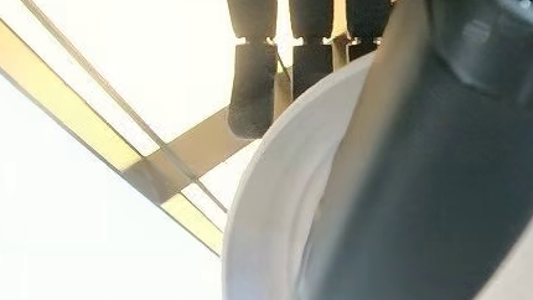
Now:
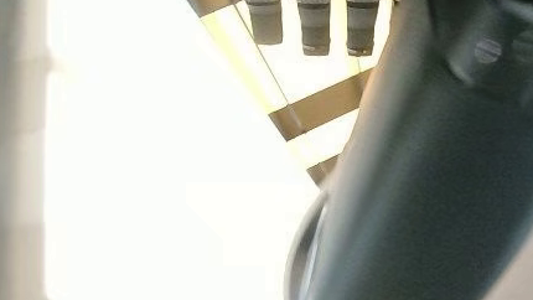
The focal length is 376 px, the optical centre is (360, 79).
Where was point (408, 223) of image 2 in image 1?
on the gripper
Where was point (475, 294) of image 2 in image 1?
on the gripper
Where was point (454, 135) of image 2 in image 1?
on the gripper
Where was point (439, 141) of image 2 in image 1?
on the gripper
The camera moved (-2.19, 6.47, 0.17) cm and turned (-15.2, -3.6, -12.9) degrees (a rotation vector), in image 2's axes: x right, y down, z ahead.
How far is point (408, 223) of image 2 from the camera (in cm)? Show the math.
Match in image 1: it moves with the camera, so can't triangulate
Estimated depth ≈ 6.9 cm
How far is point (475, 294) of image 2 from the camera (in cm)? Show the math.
Match in image 1: it moves with the camera, so can't triangulate
Estimated depth ≈ 7.5 cm
